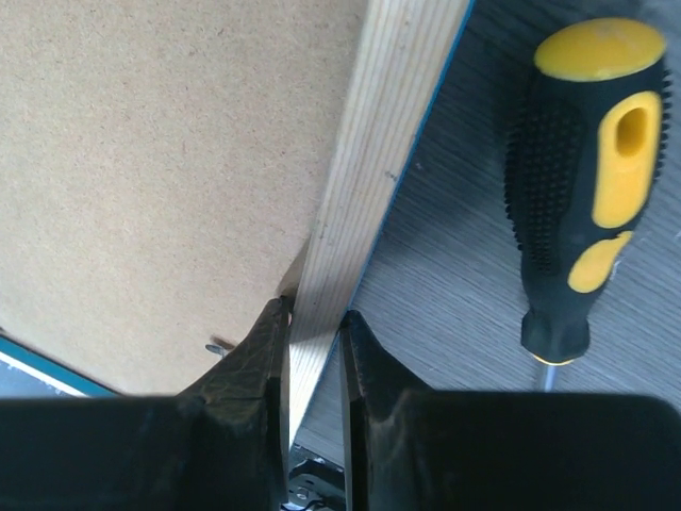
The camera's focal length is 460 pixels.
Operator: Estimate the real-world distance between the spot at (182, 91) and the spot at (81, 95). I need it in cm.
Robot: approx. 3.8 cm
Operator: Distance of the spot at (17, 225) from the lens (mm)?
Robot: approx. 205 mm
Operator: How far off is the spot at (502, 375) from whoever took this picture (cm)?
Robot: approx. 19.0 cm
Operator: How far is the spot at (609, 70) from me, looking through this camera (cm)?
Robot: approx. 8.3 cm
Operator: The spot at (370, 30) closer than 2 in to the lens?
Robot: no
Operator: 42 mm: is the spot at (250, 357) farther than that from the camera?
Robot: yes
